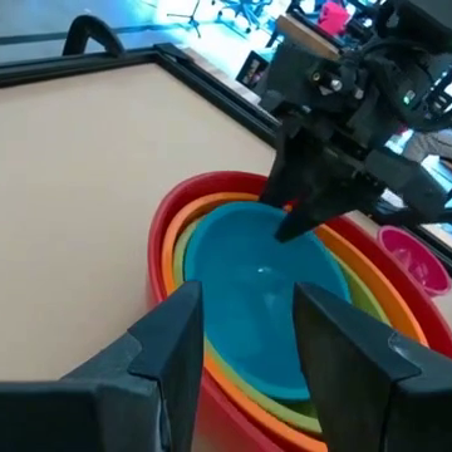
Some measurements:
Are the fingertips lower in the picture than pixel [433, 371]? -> No.
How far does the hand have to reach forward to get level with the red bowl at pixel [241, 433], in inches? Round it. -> Roughly 2 inches ahead of the tips.
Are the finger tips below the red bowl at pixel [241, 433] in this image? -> No.
